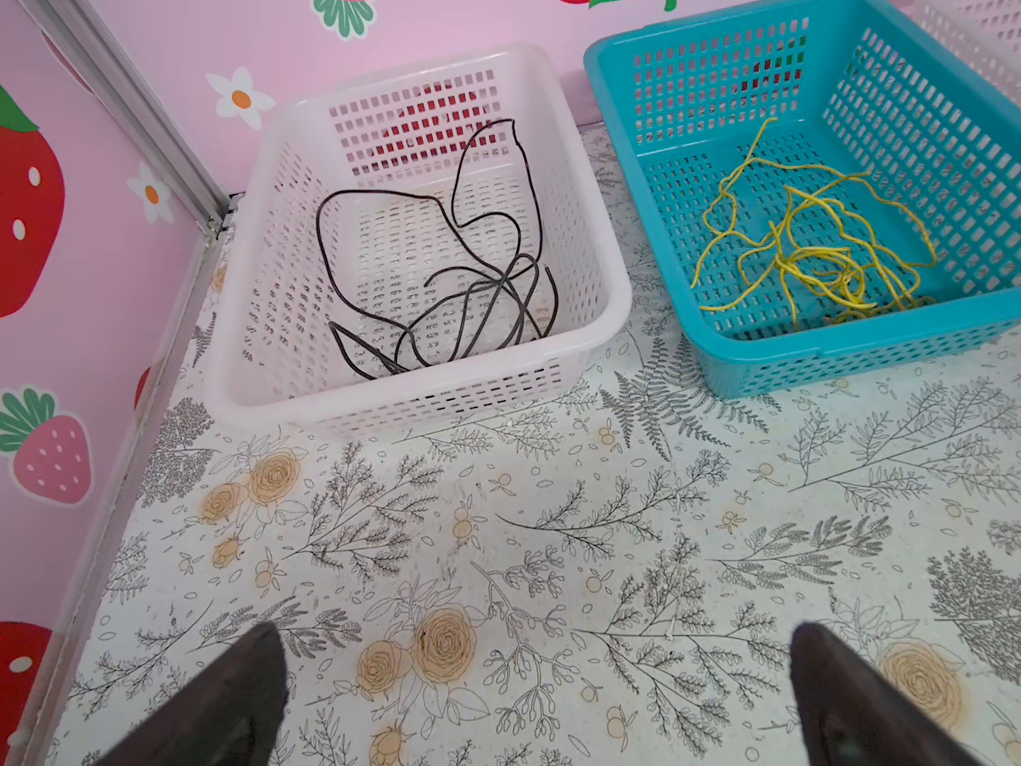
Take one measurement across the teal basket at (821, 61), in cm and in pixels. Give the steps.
Real size ≈ 26.5 cm
Opposite edges: (651, 244), (1018, 109)
Size in pixels = √((1018 − 651)² + (244 − 109)²) = 391 px
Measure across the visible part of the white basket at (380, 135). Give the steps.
Real size ≈ 26.4 cm
Opposite edges: (223, 292), (603, 201)
Size in pixels = √((603 − 223)² + (292 − 201)²) = 391 px
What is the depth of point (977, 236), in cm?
36.8
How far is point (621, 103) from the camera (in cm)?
49.7
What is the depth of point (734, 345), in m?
0.27
